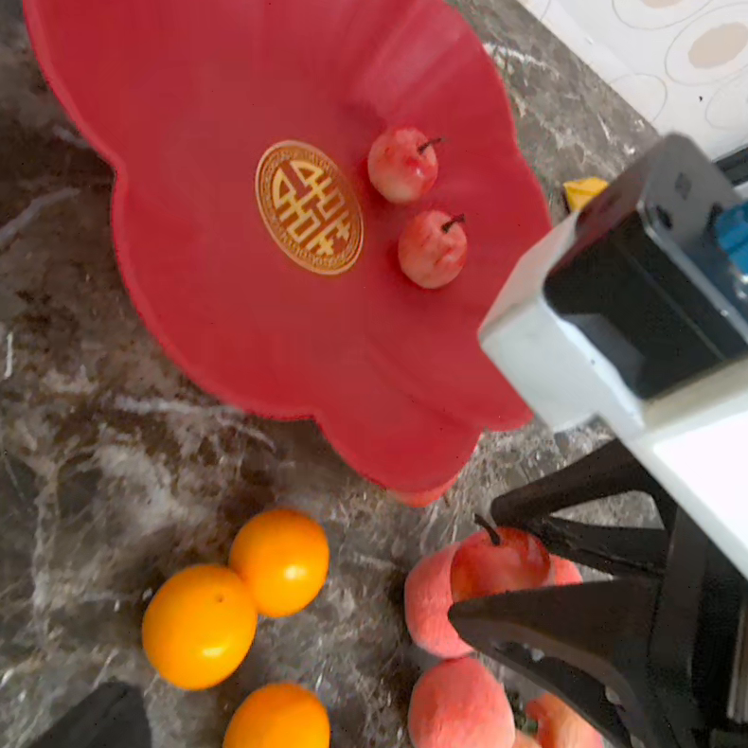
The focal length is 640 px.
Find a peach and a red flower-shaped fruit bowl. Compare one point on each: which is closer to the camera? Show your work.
Peach: at (458, 721), depth ≈ 24.3 cm
Red flower-shaped fruit bowl: at (244, 34), depth ≈ 28.3 cm
Comparison: 24.3 < 28.3
Closer to the camera: peach
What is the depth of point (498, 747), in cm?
24.8
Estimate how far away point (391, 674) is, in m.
0.267
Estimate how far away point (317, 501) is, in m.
0.260
